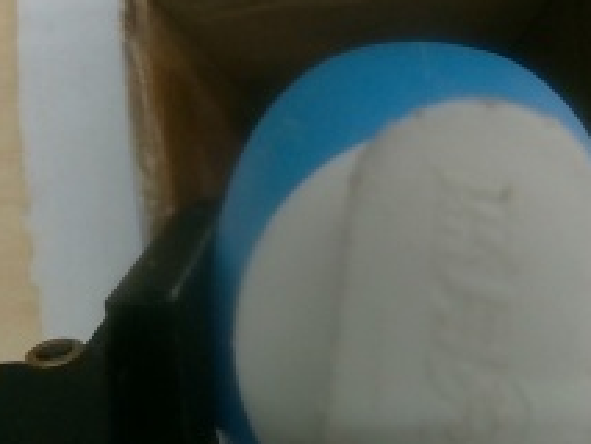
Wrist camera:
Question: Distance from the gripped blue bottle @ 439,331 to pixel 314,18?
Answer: about 3.8 inches

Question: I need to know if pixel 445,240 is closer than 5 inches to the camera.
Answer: yes

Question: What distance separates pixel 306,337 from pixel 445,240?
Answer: about 0.7 inches

